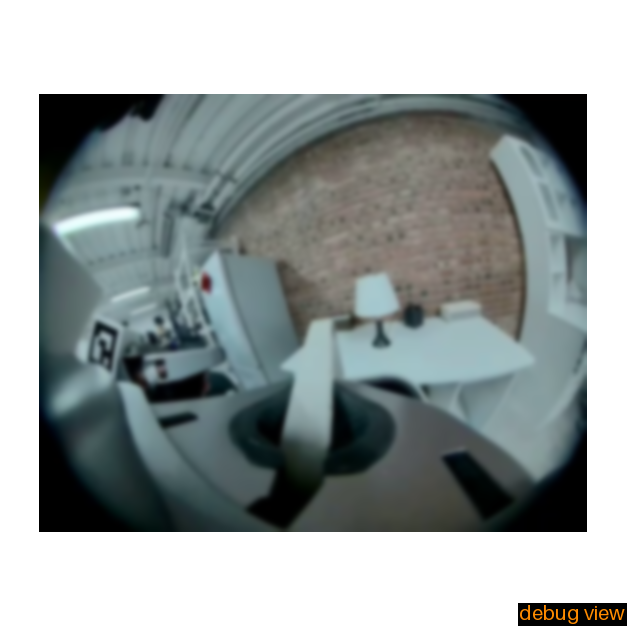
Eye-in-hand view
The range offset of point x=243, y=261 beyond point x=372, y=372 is 14.5 inches.
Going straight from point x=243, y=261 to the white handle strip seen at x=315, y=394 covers 40.2 inches.
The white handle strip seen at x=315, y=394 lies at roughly 2.9 inches from the camera.
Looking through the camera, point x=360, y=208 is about 29.4 inches away.
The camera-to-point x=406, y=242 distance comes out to 27.3 inches.
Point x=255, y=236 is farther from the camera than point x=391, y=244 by 19.3 inches.
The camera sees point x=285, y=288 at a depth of 49.7 inches.
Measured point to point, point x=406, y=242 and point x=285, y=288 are 43.2 inches apart.
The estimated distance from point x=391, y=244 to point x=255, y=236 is 52.7 inches.
